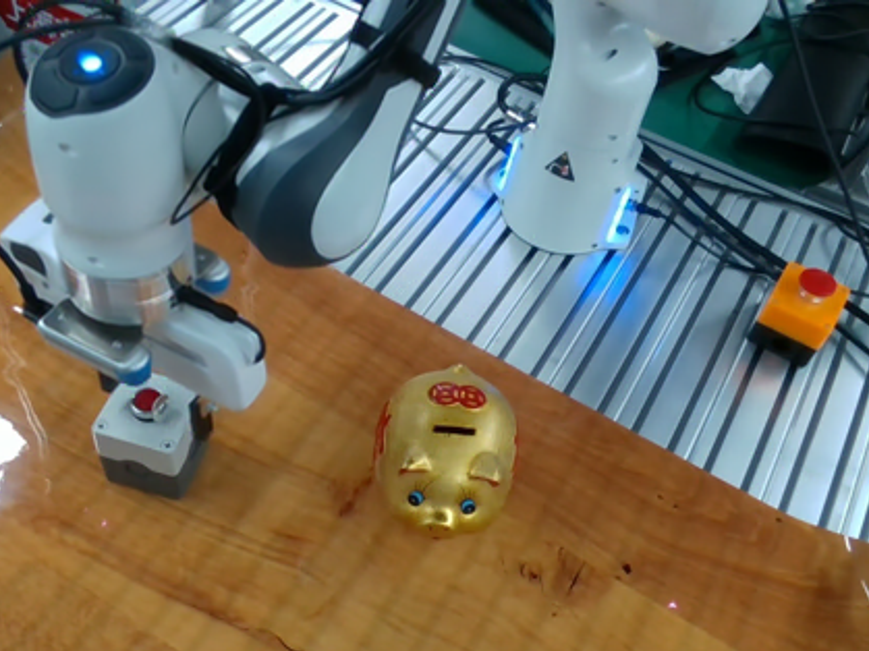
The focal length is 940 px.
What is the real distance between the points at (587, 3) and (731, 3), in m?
0.148
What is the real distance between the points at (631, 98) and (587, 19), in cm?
9.3
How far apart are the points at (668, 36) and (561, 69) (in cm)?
13.2
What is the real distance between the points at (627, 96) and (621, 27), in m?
0.070
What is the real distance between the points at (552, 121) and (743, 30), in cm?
22.7
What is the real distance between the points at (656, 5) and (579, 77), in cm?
12.4
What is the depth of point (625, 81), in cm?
95.5
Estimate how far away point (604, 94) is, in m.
0.959
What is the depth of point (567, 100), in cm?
98.6
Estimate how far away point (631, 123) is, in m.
1.000
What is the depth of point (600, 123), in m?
0.987
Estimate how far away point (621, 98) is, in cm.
96.3
